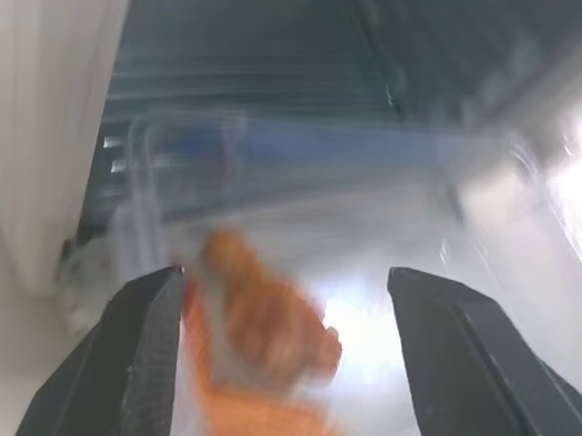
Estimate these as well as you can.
Q1. which is deeper the spot at pixel (98,329) or the spot at pixel (383,97)
A1. the spot at pixel (383,97)

Q2. Range to the spot at pixel (431,297)? No need to be exact. Say it as you would aloud.
A2. three inches

Q3. How far away from the viewer does the spot at pixel (98,19) sit? No need to be exact. Say it as you would aloud.
A3. four inches

Q4. Out of the spot at pixel (389,39) and the spot at pixel (22,237), which is closer in?
A4. the spot at pixel (22,237)

